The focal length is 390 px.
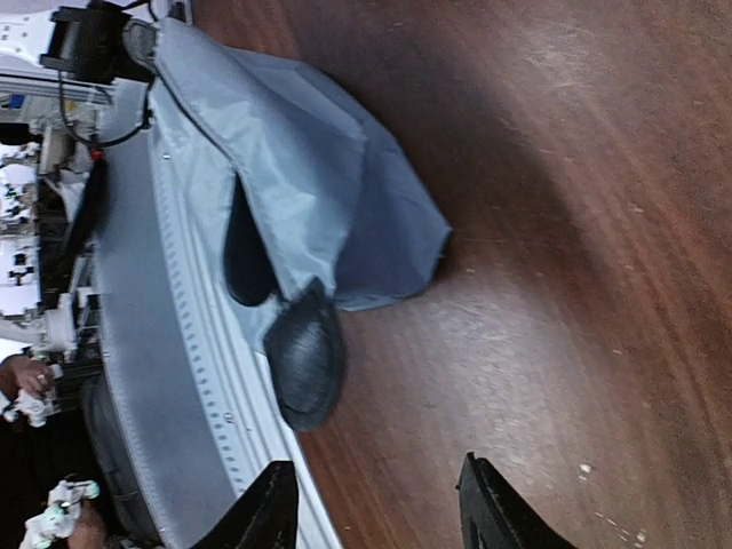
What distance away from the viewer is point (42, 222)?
2.50m

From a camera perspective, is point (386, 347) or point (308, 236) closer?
point (308, 236)

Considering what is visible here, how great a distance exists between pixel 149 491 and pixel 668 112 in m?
0.80

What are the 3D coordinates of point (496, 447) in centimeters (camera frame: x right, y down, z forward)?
(6.0, 8.4, 16.5)

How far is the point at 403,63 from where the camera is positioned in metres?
0.19

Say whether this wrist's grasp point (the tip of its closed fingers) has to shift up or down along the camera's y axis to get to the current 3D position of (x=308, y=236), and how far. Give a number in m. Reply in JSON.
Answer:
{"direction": "up", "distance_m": 0.064}

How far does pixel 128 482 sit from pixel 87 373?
0.31 meters

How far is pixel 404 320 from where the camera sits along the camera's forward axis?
0.642ft

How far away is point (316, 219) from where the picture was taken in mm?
107

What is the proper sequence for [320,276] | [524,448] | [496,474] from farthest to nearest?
[524,448]
[320,276]
[496,474]

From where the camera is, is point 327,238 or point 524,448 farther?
point 524,448

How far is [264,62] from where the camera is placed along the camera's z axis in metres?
0.17

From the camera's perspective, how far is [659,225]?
0.393ft

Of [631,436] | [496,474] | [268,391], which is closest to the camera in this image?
[496,474]

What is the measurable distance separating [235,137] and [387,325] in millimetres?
122

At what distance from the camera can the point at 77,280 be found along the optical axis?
2.235ft

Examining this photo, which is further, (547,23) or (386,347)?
(386,347)

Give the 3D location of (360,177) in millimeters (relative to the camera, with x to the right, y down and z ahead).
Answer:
(-4, -32, 131)

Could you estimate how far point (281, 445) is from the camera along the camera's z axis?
0.878 feet

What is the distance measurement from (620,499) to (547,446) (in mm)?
45

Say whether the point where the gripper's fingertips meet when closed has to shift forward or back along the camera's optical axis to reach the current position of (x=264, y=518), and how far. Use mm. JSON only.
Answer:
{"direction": "back", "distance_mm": 29}

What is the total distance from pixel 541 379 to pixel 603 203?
3.08 inches

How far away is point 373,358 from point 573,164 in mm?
141

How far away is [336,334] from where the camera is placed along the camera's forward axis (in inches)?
3.70

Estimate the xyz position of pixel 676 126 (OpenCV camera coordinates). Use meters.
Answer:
(0.118, -0.057, 0.111)

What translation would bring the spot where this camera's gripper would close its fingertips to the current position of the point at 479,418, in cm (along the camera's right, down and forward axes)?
(5.0, 1.5, 7.9)

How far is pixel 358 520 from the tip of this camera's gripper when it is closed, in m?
0.17
